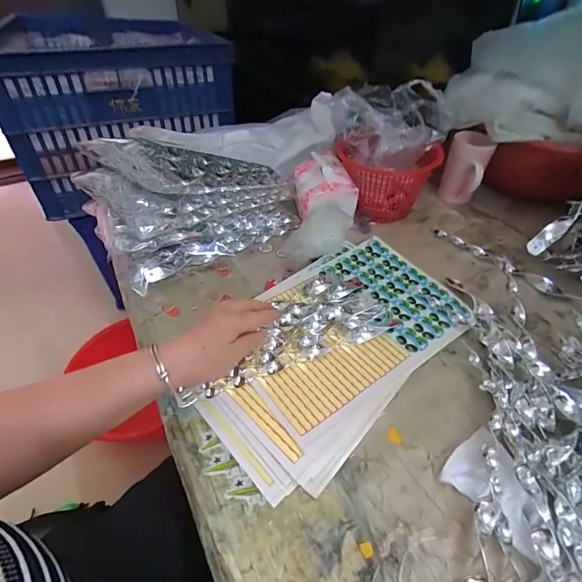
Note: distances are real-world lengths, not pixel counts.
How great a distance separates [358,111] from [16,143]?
0.90 m

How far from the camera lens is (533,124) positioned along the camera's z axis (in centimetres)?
65.9

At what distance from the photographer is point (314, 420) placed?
395 mm

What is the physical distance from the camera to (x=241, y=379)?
429 millimetres

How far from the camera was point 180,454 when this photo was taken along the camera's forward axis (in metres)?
0.38

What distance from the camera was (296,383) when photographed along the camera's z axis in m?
0.43

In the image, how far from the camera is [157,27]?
168.1 centimetres

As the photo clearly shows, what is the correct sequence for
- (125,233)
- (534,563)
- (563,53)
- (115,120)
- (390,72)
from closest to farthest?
1. (534,563)
2. (125,233)
3. (563,53)
4. (115,120)
5. (390,72)

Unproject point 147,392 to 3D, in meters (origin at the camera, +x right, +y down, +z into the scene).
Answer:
(-0.133, 0.094, 0.326)

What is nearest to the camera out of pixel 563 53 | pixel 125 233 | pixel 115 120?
pixel 125 233

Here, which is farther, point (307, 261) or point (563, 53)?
point (563, 53)

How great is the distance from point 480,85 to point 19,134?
112.2cm

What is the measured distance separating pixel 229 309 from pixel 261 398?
114 millimetres

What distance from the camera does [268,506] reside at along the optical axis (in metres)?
0.35

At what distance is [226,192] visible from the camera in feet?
1.99

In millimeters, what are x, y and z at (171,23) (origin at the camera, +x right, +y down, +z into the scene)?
(-549, -1227, 1621)

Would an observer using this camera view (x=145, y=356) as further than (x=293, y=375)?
No

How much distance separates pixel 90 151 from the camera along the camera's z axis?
0.55 meters

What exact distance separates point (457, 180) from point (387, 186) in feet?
0.68

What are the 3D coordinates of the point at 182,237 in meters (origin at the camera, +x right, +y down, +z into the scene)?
(-0.174, -0.086, 0.565)

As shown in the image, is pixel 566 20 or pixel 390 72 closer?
pixel 566 20

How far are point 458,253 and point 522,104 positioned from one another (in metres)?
0.32

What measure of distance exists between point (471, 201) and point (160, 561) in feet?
2.70
